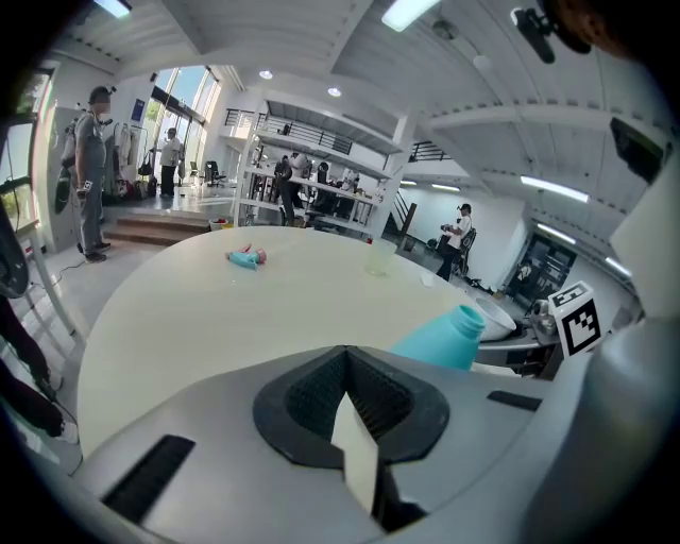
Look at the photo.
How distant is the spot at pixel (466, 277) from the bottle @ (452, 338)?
5452mm
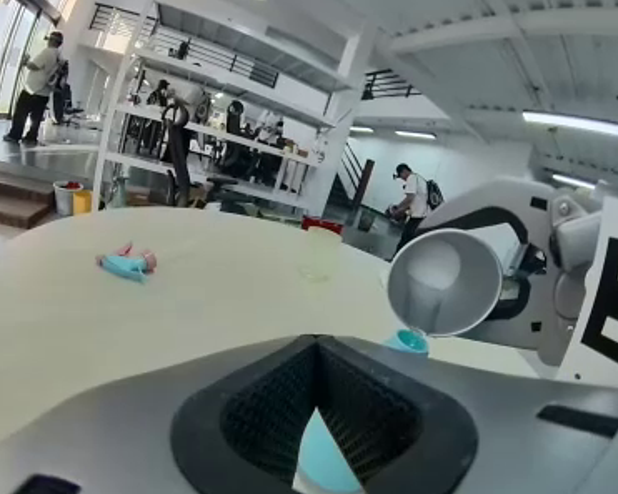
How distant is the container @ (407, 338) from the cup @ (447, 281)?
60mm
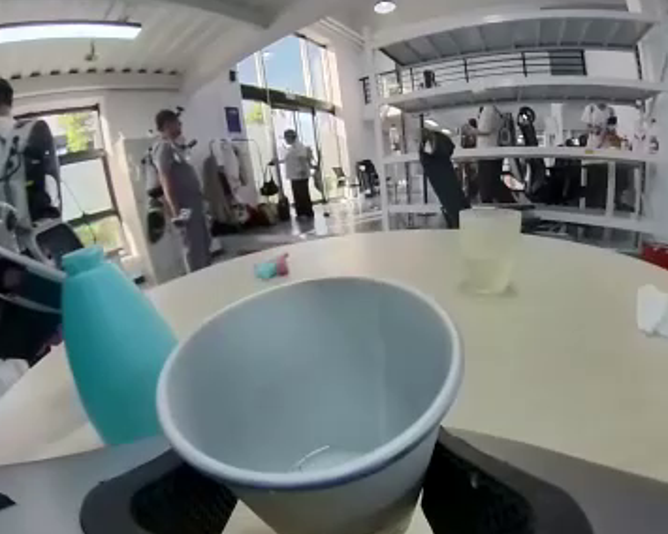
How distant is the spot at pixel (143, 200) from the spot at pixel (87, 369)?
3772mm
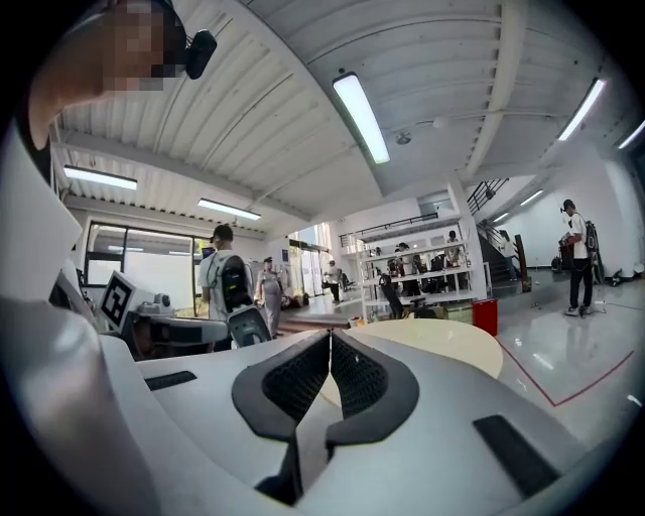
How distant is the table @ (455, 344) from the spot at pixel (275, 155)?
2620mm
